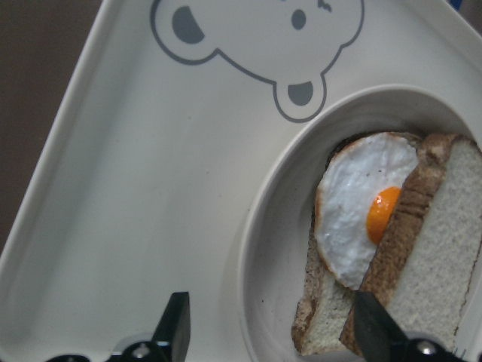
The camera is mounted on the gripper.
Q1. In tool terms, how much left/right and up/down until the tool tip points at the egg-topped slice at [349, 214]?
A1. 0.054 m to the right and 0.031 m up.

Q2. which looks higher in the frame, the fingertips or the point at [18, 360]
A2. The fingertips.

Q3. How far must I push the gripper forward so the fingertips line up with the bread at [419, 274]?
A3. 0.055 m.

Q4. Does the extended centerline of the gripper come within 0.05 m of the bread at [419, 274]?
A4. No.

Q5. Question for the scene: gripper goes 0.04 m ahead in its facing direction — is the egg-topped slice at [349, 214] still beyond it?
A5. Yes.

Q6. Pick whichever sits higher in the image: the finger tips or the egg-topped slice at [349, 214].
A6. The egg-topped slice at [349, 214].

